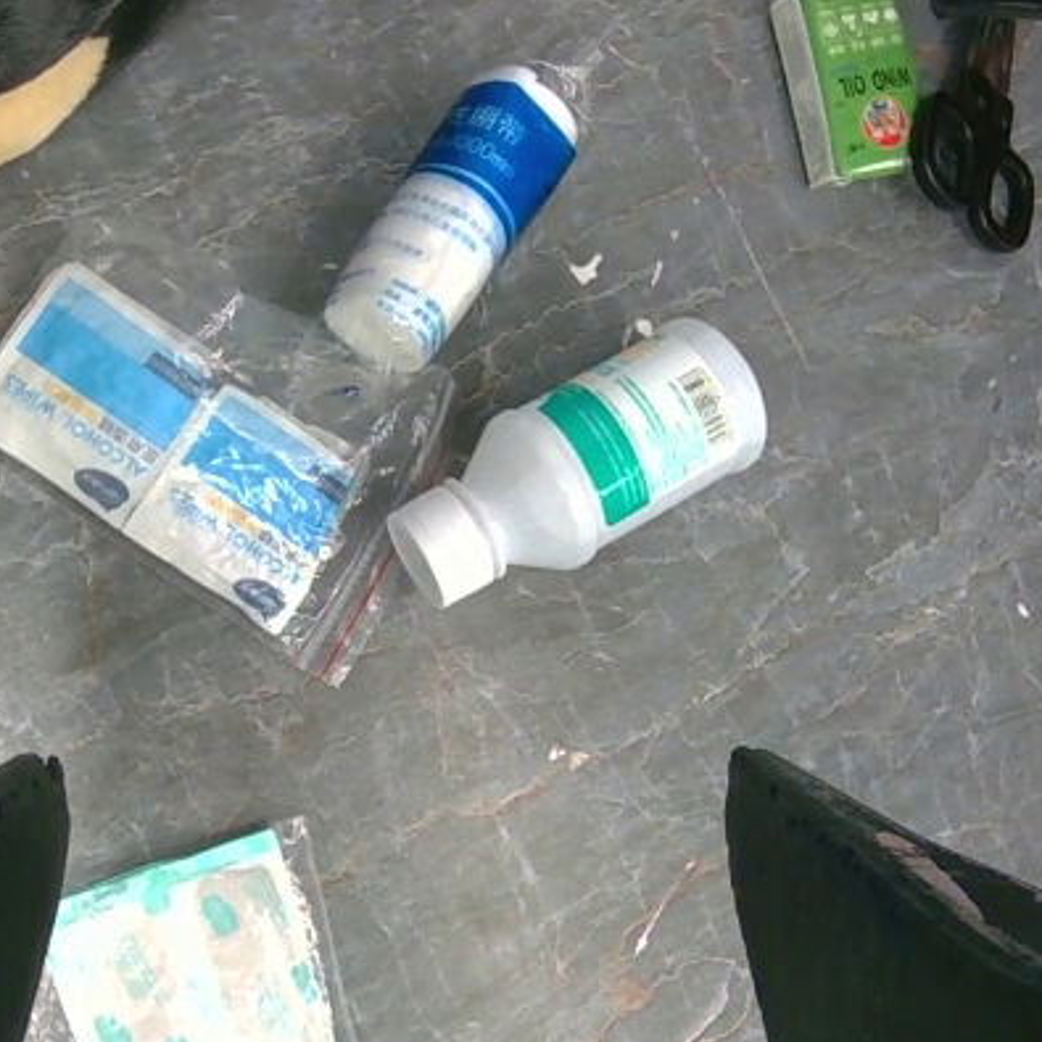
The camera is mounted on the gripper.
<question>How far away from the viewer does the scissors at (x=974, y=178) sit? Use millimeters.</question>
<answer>349 mm</answer>
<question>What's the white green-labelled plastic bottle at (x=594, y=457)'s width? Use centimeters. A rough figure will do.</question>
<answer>4 cm</answer>
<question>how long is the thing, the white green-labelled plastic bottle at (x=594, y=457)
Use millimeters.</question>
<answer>104 mm</answer>
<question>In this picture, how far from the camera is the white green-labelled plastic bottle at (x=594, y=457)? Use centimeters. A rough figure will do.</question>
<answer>29 cm</answer>
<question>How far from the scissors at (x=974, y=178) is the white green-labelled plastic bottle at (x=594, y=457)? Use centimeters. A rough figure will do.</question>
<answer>17 cm</answer>
